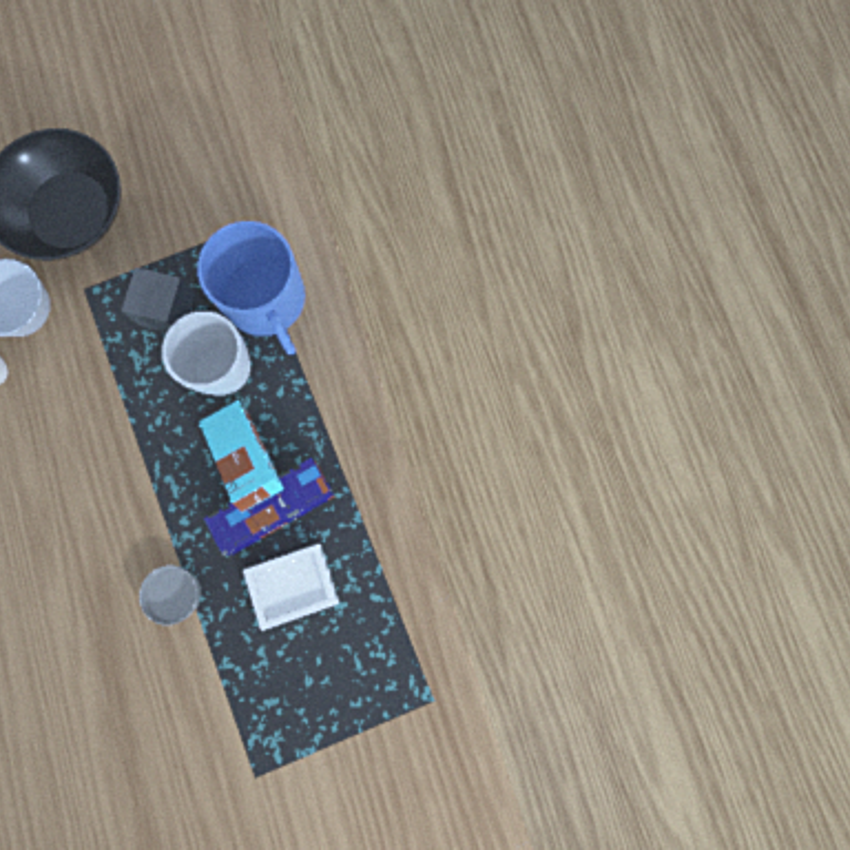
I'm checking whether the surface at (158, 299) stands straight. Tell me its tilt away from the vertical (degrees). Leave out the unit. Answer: 89
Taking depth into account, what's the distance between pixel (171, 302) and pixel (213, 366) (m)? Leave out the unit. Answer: 0.082
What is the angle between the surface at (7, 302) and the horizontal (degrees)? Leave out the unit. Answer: 0
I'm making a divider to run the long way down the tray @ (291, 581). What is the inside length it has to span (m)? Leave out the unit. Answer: 0.068
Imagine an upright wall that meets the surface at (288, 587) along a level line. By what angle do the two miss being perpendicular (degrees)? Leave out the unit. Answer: 0
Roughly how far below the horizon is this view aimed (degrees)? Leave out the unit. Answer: 81
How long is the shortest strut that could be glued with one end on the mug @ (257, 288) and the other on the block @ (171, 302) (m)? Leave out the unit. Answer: 0.032
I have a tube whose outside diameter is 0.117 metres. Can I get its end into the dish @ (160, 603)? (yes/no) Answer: no
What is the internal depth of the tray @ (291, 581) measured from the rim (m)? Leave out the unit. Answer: 0.008
